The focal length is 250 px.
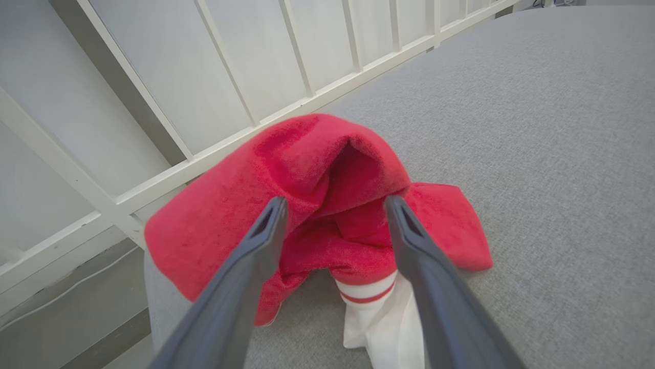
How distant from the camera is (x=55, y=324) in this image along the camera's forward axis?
1.667ft

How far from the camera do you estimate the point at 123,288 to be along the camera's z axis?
53.5 cm

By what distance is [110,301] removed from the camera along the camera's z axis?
20.50 inches

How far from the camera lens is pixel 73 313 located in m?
0.516

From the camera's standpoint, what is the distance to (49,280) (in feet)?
1.991

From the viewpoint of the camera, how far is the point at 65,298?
0.553m

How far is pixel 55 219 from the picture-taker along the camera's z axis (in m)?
0.502

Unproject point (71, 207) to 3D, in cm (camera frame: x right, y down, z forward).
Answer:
(-54.4, 5.1, 51.1)

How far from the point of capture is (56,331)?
493mm

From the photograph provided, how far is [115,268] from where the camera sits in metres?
0.586
